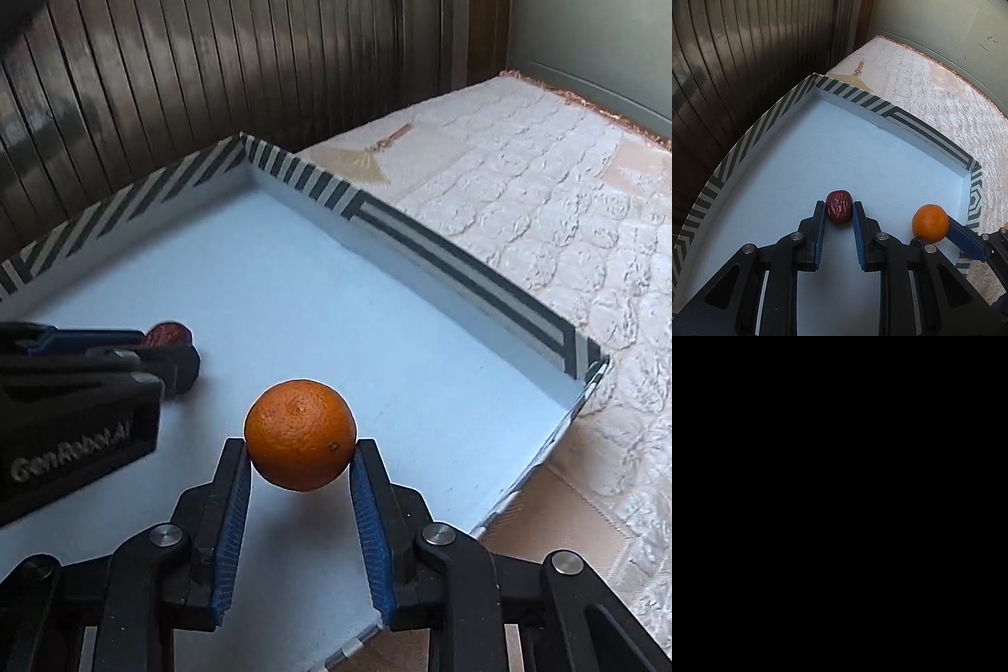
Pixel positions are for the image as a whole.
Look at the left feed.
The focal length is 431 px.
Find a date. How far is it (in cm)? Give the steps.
Position in the image: (171, 335)
Edge pixels: (146, 334), (192, 334)
Apparent size = 192 - 146 = 46 px
Physical size ≈ 1.9 cm
Distance = focal length * physical size / apparent size = 431 * 1.9 / 46 = 17.8 cm
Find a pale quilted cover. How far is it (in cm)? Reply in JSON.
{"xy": [604, 240], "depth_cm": 20.2}
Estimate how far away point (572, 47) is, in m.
0.42
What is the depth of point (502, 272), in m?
0.19
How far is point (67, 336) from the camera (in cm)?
13.6
